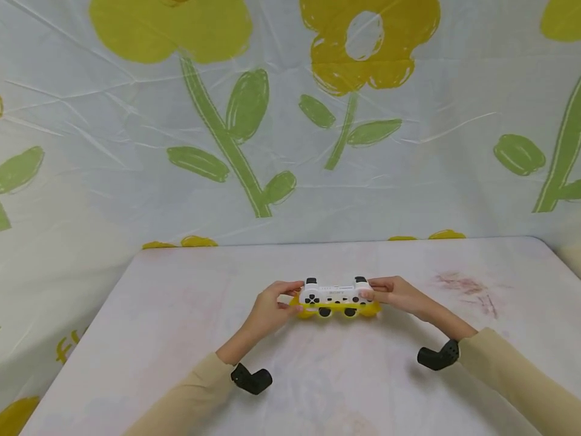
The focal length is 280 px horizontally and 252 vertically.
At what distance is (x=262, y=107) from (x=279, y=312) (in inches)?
14.79

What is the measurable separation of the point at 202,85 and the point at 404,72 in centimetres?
32.2

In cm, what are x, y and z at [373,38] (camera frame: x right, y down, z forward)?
(11.7, -27.8, 39.3)

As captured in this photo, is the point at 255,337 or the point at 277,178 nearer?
the point at 255,337

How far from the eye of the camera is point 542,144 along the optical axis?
0.491m

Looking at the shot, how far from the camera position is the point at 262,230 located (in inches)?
27.51

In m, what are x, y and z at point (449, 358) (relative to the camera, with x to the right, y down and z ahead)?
(0.225, 0.217, 0.392)

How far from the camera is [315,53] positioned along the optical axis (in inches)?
16.41

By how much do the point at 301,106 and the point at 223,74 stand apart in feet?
0.447

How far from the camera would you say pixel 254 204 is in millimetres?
634

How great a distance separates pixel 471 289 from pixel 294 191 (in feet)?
1.397

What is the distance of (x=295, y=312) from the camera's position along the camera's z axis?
1.672 ft

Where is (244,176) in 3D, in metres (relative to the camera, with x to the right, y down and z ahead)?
(-0.094, -0.094, 0.591)

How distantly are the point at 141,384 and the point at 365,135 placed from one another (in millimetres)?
622

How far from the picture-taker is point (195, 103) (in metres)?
0.491

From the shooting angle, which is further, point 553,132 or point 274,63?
point 553,132

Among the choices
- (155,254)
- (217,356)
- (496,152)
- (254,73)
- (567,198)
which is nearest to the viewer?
(217,356)

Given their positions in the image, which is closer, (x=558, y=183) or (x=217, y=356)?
(x=217, y=356)

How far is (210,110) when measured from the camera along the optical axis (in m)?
0.504

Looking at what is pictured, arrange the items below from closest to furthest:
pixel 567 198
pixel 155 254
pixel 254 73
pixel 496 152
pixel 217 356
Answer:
pixel 217 356 < pixel 254 73 < pixel 496 152 < pixel 567 198 < pixel 155 254

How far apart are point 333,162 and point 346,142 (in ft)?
0.164

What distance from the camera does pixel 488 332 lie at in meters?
0.374

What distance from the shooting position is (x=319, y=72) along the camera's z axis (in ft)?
1.425
